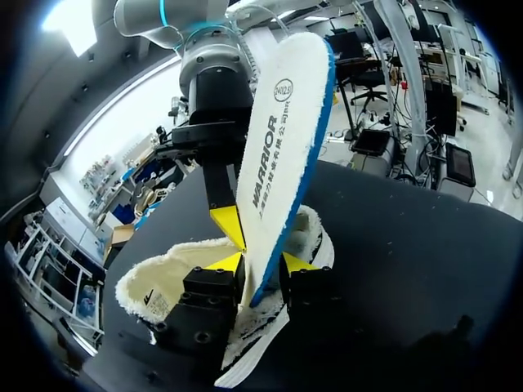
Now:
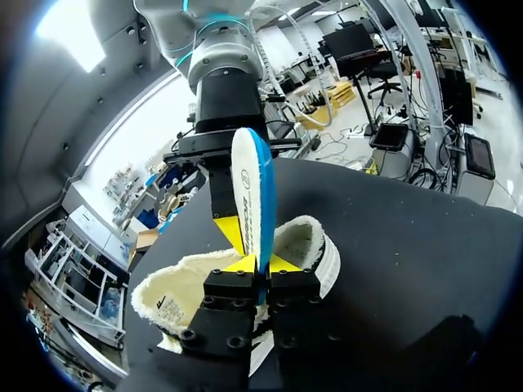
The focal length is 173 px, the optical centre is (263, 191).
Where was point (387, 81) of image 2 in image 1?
[372, 89]
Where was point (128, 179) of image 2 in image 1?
[105, 172]
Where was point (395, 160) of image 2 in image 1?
[375, 165]
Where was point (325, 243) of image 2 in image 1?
[322, 232]
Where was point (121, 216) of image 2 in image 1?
[96, 211]
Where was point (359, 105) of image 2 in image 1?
[342, 111]
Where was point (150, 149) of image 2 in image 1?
[129, 143]
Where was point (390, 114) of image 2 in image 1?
[372, 121]
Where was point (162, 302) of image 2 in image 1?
[149, 297]
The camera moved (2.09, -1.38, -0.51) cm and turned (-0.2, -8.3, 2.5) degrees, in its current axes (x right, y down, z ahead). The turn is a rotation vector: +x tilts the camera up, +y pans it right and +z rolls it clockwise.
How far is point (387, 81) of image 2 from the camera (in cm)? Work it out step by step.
In image 1: (372, 89)
Lens distortion: too large to triangulate
Depth by eye: about 145.6 cm
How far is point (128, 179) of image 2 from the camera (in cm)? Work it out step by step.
In image 1: (105, 172)
Lens distortion: too large to triangulate
Depth by eye: about 352.1 cm
